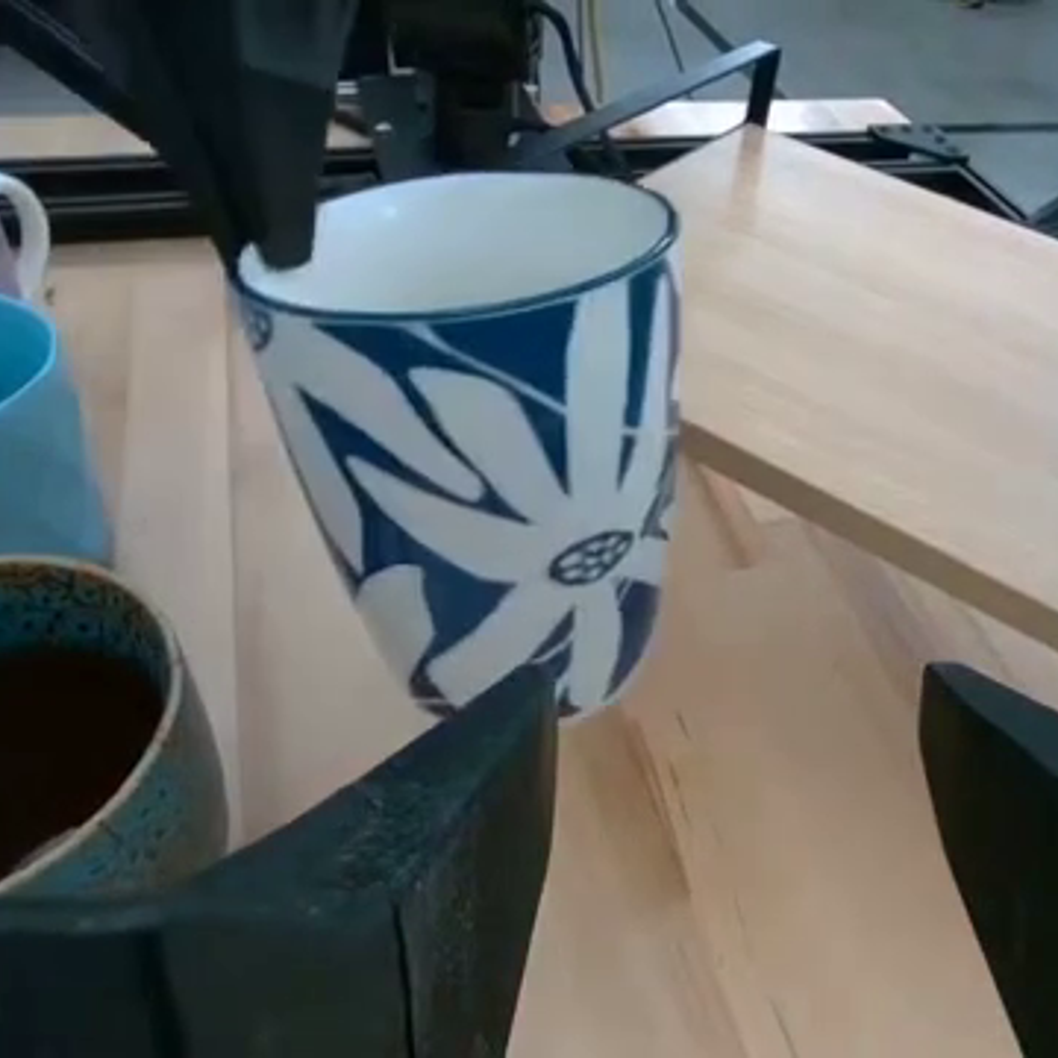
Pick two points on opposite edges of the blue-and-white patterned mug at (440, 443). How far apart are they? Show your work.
Real size ≈ 7.6 cm
Edge pixels: (286, 443), (674, 443)
Size in pixels = 674 − 286 = 388 px
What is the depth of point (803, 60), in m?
3.370
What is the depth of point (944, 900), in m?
0.330
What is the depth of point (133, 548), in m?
0.400
